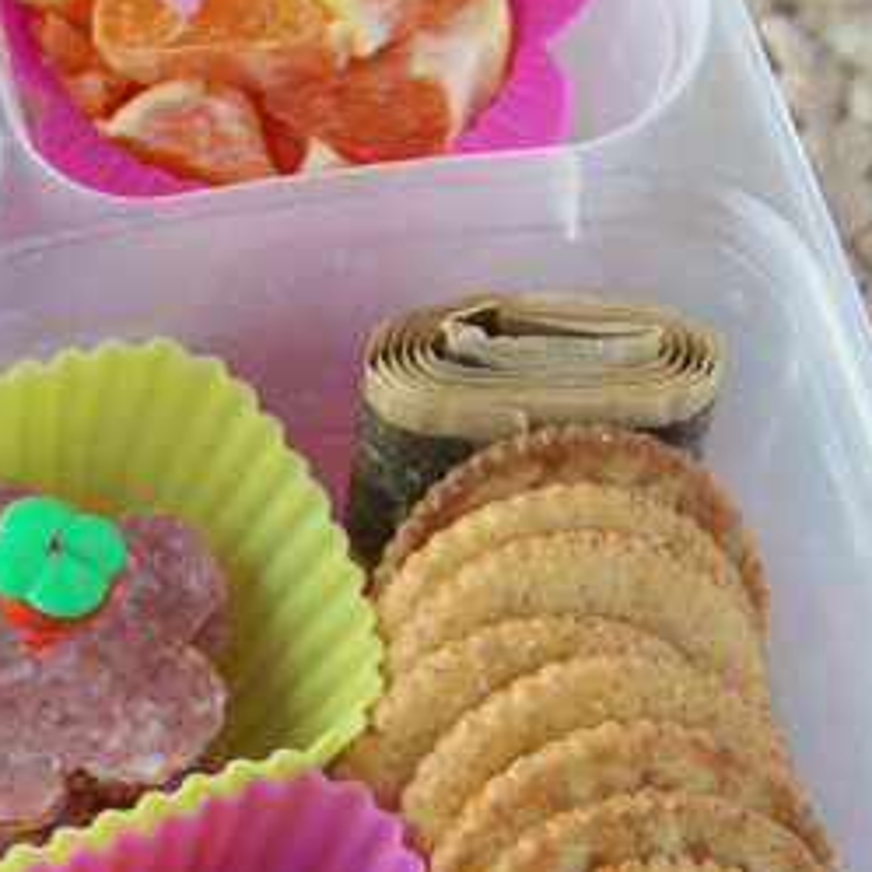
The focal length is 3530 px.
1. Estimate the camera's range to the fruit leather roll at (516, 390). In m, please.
~0.415 m.
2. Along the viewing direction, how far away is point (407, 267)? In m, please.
~0.446 m.
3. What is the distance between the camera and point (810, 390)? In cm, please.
~43.8 cm.
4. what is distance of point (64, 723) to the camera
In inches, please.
~16.0 in.
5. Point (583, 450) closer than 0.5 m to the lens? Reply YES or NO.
YES.
